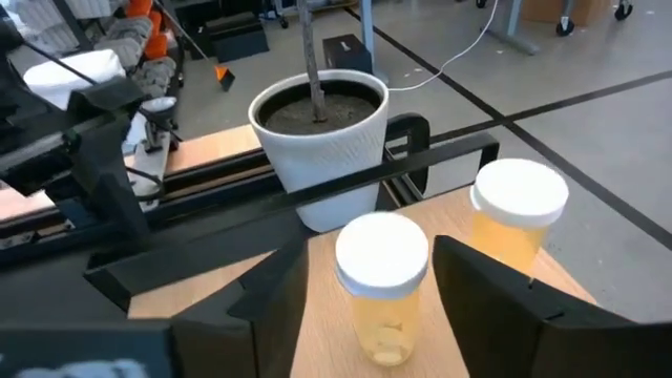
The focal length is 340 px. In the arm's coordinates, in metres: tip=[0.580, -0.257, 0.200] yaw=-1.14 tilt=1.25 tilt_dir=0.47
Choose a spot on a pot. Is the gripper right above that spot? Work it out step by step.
Pot: at (321, 137)
Going straight down, the gripper lands at: (370, 248)
Gap right in the image ≈ -0.031 m
Gap up in the image ≈ 0.166 m
Image right, in the arm's axes = (cos(yaw), sin(yaw)) = (cos(-1.14), sin(-1.14)) = (0.418, -0.909)
Image up, in the arm's axes = (-sin(yaw), cos(yaw)) = (0.909, 0.418)
Move = gap right × image right + gap up × image up = -0.031 × (0.418, -0.909) + 0.166 × (0.909, 0.418) = (0.138, 0.098) m
Goal = tip + move = (0.580, -0.257) + (0.138, 0.098) = (0.718, -0.159) m
Distance to move = √(0.138² + 0.098²) = 0.169 m
Lined up (within 0.02 m)? 0.169 ≥ 0.02, so no
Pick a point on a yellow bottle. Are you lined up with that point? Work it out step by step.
Yellow bottle: at (382, 284)
Going straight down, the gripper lands at: (370, 248)
Gap right in the image ≈ 0.002 m
Gap up in the image ≈ -0.019 m
Image right, in the arm's axes = (cos(yaw), sin(yaw)) = (cos(-1.14), sin(-1.14)) = (0.418, -0.909)
Image up, in the arm's axes = (-sin(yaw), cos(yaw)) = (0.909, 0.418)
Move = gap right × image right + gap up × image up = 0.002 × (0.418, -0.909) + (-0.019) × (0.909, 0.418) = (-0.016, -0.010) m
Goal = tip + move = (0.580, -0.257) + (-0.016, -0.010) = (0.564, -0.267) m
Distance to move = √((-0.016)² + (-0.010)²) = 0.019 m
Lined up (within 0.02 m)? 0.019 < 0.02, so yes
